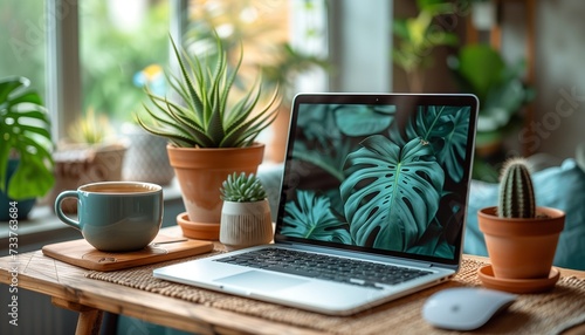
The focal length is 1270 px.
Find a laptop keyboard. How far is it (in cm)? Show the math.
Pixel: (327, 267)
Edges: (217, 260), (429, 272)
Span in the image = √((429 − 217)² + (272 − 260)²) = 212 px
Actual span ≈ 25.5 cm
Distance = focal length × actual span ÷ span in the image = 1270 × 25.5 ÷ 212 = 152.8 cm
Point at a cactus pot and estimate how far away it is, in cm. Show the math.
Pixel: (521, 243)
Edges: (486, 243), (557, 241)
Span in the image = √((557 − 486)² + (243 − 241)²) = 71 px
Actual span ≈ 8.2 cm
Distance = focal length × actual span ÷ span in the image = 1270 × 8.2 ÷ 71 = 146.7 cm
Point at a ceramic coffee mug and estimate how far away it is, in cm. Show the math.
Pixel: (116, 213)
Edges: (55, 211), (162, 216)
Span in the image = √((162 − 55)² + (216 − 211)²) = 107 px
Actual span ≈ 13.4 cm
Distance = focal length × actual span ÷ span in the image = 1270 × 13.4 ÷ 107 = 159.0 cm
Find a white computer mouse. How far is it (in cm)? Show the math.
Pixel: (465, 307)
Edges: (422, 313), (515, 299)
Span in the image = √((515 − 422)² + (313 − 299)²) = 94 px
Actual span ≈ 9.8 cm
Distance = focal length × actual span ÷ span in the image = 1270 × 9.8 ÷ 94 = 132.4 cm
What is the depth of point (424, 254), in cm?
153.9
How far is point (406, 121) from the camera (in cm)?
159.6
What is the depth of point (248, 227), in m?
1.668
